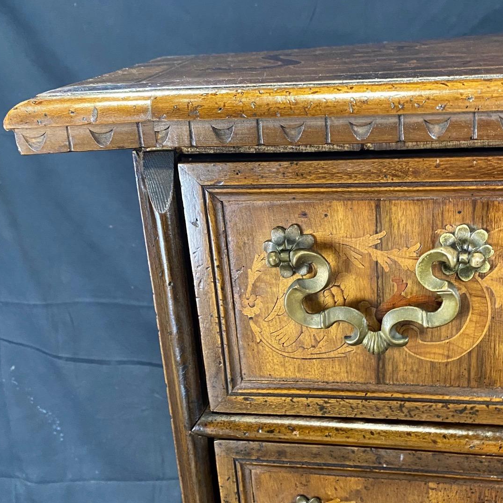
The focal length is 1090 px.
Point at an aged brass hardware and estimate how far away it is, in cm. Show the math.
Pixel: (308, 259)
Opposite edges: (287, 289), (488, 268)
Span in the image = √((488 - 287)² + (289 - 268)²) = 202 px
True span ≈ 12.2 cm
Distance from the camera = focal length × true span / span in the image = 1090 × 12.2 / 202 = 65.8 cm
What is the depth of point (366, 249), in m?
0.661
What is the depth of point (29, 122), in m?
0.645
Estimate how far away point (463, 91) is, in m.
0.599
